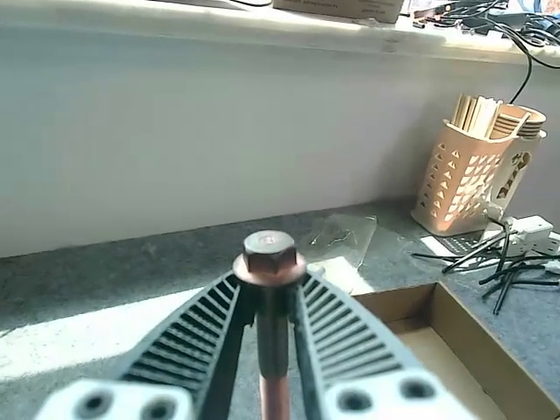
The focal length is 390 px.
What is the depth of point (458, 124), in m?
0.571
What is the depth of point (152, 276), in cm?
44.0
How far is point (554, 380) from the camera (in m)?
0.388
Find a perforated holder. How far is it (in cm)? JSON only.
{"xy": [464, 162], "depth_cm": 53.2}
